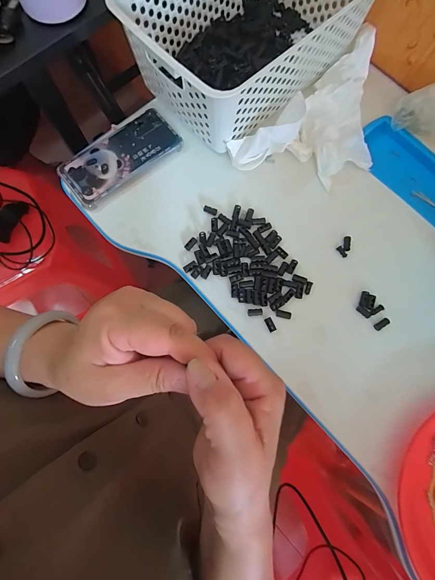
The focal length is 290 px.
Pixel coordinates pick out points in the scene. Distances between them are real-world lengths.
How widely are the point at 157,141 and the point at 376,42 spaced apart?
372mm

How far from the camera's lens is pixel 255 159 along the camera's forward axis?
1.324 feet

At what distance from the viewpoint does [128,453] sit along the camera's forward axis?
24.4 cm

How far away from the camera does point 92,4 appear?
1.137 ft

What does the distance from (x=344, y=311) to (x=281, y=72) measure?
0.303 metres

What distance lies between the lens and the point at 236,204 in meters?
0.394

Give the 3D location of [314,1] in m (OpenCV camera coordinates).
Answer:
(0.152, -0.456, 0.457)

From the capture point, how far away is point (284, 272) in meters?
0.376

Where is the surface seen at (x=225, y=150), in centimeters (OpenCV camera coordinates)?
(1.1, -19.8, 41.1)

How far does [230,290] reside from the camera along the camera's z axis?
14.67 inches

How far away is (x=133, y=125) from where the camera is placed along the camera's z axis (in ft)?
1.367

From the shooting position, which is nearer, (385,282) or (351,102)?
(385,282)

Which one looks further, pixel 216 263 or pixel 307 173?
pixel 307 173

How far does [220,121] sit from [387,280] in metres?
0.294

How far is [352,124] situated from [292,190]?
0.450 ft

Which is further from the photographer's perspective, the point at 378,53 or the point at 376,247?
the point at 378,53

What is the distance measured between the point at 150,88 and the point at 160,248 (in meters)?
0.241

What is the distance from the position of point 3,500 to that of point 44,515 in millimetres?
25

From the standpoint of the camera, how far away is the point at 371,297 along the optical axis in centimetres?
37.1

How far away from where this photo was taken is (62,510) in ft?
0.604

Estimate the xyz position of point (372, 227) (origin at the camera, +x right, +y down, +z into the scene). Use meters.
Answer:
(0.211, -0.085, 0.395)
